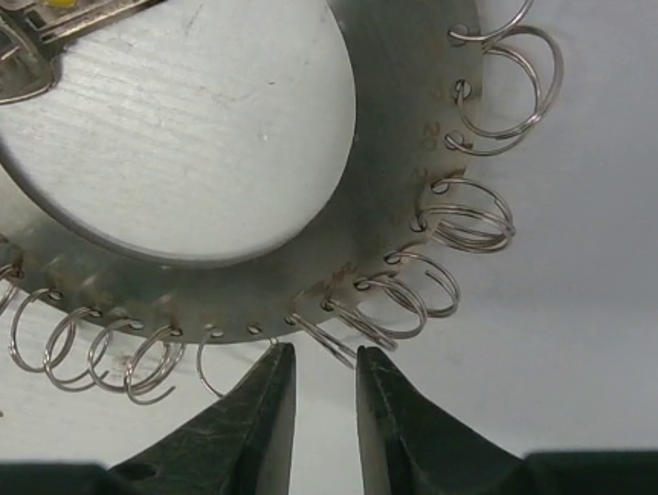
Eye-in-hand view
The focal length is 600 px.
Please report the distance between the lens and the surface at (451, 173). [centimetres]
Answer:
Its depth is about 14.3 cm.
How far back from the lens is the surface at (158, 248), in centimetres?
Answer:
Looks like 16.0 cm.
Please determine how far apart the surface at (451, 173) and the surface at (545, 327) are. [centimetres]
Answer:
Roughly 6.2 cm.
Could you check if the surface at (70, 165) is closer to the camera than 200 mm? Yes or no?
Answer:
yes
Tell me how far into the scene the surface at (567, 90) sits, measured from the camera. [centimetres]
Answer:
Roughly 13.6 cm.
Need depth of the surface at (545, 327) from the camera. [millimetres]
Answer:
It's about 174 mm away.
